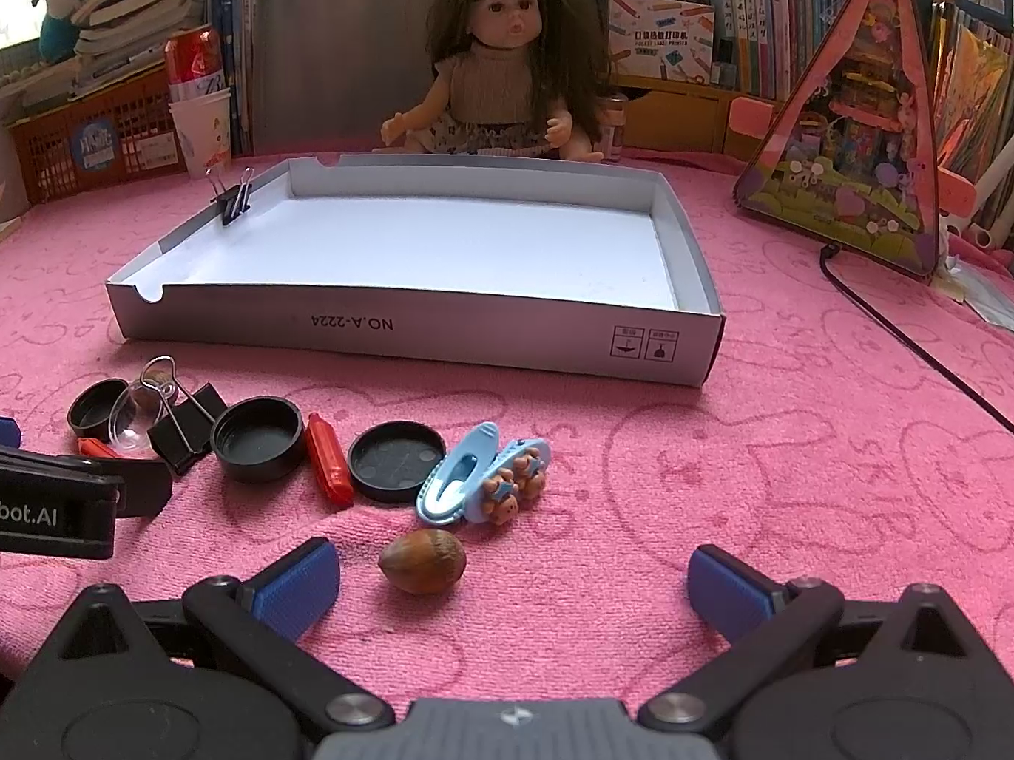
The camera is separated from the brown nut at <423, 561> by 14.3 centimetres.
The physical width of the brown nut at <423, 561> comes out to 2.5 centimetres.
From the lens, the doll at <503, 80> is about 45.7 centimetres away.
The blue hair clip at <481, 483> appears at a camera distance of 16.3 centimetres.
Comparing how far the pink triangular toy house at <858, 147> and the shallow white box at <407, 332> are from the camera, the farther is the pink triangular toy house.
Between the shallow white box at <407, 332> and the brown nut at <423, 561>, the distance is 11.2 centimetres.
